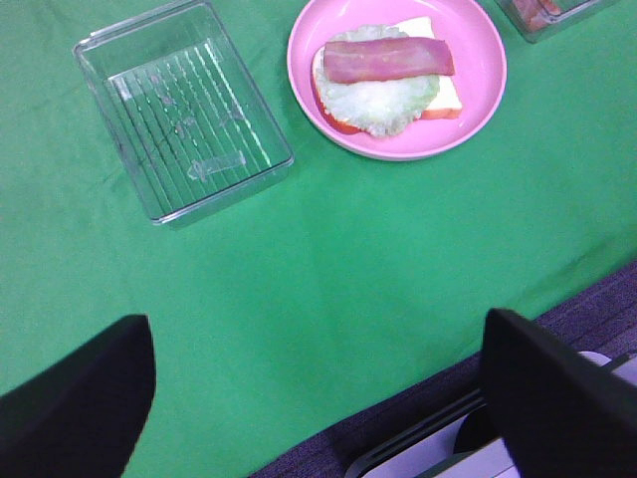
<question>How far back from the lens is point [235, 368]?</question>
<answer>16.4 inches</answer>
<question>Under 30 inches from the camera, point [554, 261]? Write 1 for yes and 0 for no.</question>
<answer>1</answer>
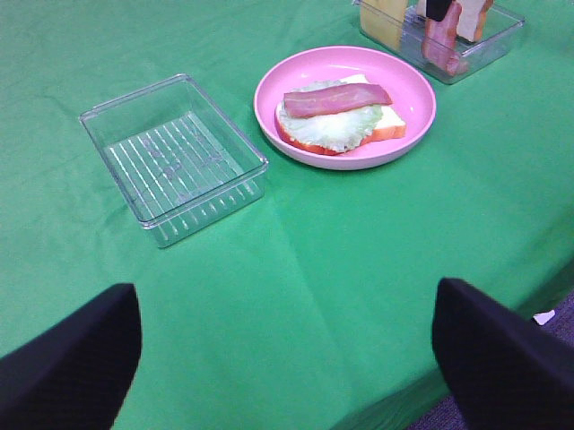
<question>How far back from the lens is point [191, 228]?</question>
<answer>17.1 inches</answer>
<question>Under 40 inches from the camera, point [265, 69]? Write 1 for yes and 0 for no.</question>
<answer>1</answer>
